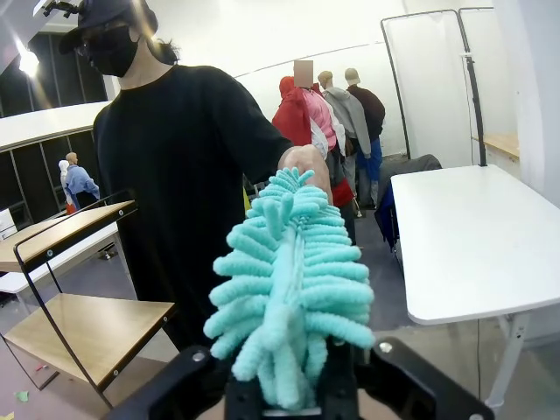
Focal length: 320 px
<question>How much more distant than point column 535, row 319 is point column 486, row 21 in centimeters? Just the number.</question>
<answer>138</answer>
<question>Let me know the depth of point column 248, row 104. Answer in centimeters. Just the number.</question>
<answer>58</answer>
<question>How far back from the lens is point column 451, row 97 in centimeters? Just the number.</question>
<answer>294</answer>
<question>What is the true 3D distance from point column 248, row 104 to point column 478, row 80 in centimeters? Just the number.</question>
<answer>352</answer>
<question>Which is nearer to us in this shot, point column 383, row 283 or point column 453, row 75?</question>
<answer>point column 383, row 283</answer>
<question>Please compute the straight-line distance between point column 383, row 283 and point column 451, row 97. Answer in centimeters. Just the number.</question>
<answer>230</answer>
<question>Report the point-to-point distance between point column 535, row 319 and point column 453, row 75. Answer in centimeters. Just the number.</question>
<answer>278</answer>
